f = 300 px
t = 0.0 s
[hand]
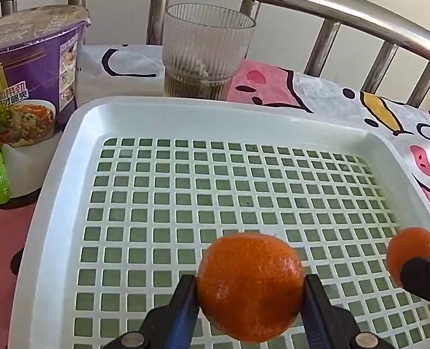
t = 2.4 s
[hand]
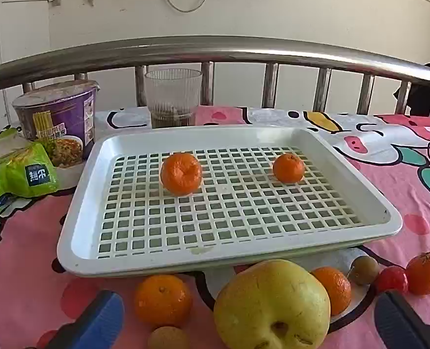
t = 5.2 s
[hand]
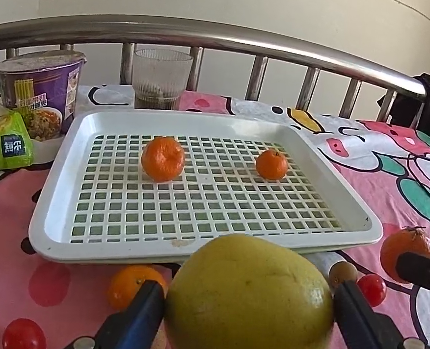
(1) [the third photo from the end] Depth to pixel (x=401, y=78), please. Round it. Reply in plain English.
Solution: About 1.54 meters.
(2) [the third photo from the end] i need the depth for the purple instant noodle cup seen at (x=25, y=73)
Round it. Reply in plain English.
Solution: Depth: 0.20 meters.
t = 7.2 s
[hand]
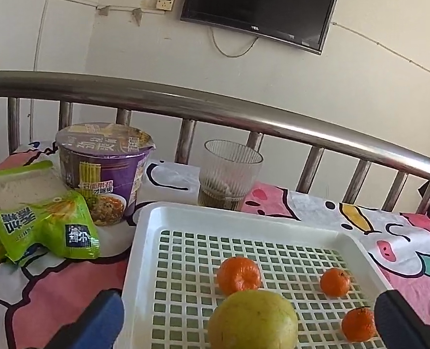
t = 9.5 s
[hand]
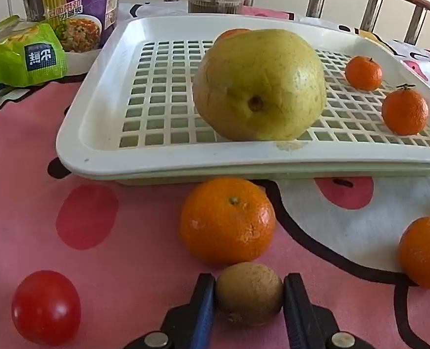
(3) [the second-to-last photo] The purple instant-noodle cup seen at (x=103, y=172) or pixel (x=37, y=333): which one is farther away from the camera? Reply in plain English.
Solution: The purple instant-noodle cup seen at (x=103, y=172) is more distant.
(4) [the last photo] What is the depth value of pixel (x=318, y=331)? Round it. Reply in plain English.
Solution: Depth: 0.08 meters.
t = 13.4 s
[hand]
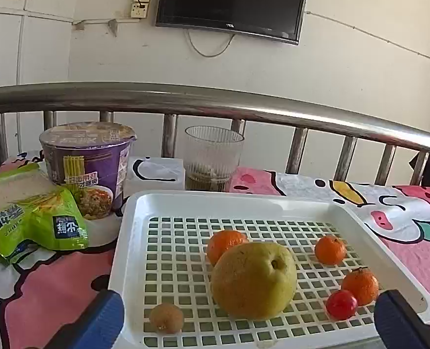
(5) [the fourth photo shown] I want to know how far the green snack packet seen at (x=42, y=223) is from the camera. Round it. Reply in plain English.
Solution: Roughly 0.27 meters.
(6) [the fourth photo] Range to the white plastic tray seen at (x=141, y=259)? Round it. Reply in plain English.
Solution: It's about 0.29 meters away.
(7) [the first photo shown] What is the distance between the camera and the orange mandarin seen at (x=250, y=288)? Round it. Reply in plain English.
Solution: The camera is 0.10 meters from the orange mandarin seen at (x=250, y=288).
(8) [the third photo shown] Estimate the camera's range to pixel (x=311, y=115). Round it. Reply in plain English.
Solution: Looks like 0.63 meters.
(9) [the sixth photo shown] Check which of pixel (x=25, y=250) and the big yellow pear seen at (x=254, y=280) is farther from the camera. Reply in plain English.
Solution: That would be pixel (x=25, y=250).
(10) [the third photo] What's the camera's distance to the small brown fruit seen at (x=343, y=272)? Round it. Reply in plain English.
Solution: Roughly 0.23 meters.
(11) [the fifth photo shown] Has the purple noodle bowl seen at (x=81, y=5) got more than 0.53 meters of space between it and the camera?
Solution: No.
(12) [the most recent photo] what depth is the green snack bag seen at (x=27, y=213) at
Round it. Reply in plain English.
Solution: The green snack bag seen at (x=27, y=213) sits about 0.27 meters away.
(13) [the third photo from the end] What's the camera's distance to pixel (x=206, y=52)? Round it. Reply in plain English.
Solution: The camera is 1.52 meters from pixel (x=206, y=52).
